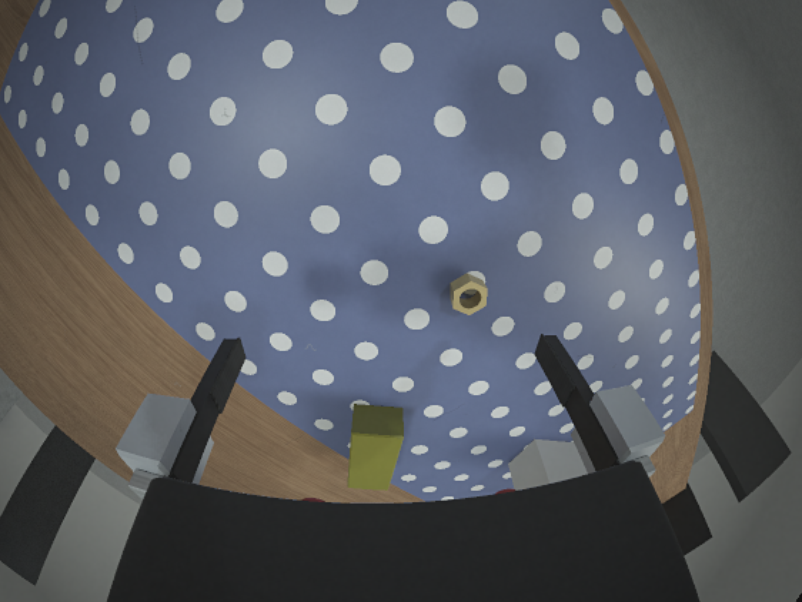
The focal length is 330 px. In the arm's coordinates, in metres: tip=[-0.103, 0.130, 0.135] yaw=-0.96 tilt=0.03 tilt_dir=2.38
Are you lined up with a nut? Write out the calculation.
Nut: at (471, 301)
Going straight down, the gripper lands at: (391, 278)
Gap right in the picture ≈ 0.039 m
Gap up in the picture ≈ -0.010 m
Picture right, in the arm's axes = (cos(yaw), sin(yaw)) = (cos(-0.96), sin(-0.96)) = (0.574, -0.819)
Picture up, in the arm's axes = (-sin(yaw), cos(yaw)) = (0.819, 0.574)
Move = gap right × picture right + gap up × picture up = 0.039 × (0.574, -0.819) + (-0.010) × (0.819, 0.574) = (0.014, -0.038) m
Goal = tip + move = (-0.103, 0.130) + (0.014, -0.038) = (-0.089, 0.092) m
Distance to move = √(0.014² + (-0.038)²) = 0.040 m
Lined up (within 0.02 m)? 0.040 ≥ 0.02, so no
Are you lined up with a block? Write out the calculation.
Block: at (374, 445)
Going straight down, the gripper lands at: (391, 278)
Gap right in the picture ≈ -0.007 m
Gap up in the picture ≈ -0.099 m
Picture right, in the arm's axes = (cos(yaw), sin(yaw)) = (cos(-0.96), sin(-0.96)) = (0.574, -0.819)
Picture up, in the arm's axes = (-sin(yaw), cos(yaw)) = (0.819, 0.574)
Move = gap right × picture right + gap up × picture up = -0.007 × (0.574, -0.819) + (-0.099) × (0.819, 0.574) = (-0.085, -0.051) m
Goal = tip + move = (-0.103, 0.130) + (-0.085, -0.051) = (-0.188, 0.079) m
Distance to move = √((-0.085)² + (-0.051)²) = 0.099 m
Lined up (within 0.02 m)? 0.099 ≥ 0.02, so no
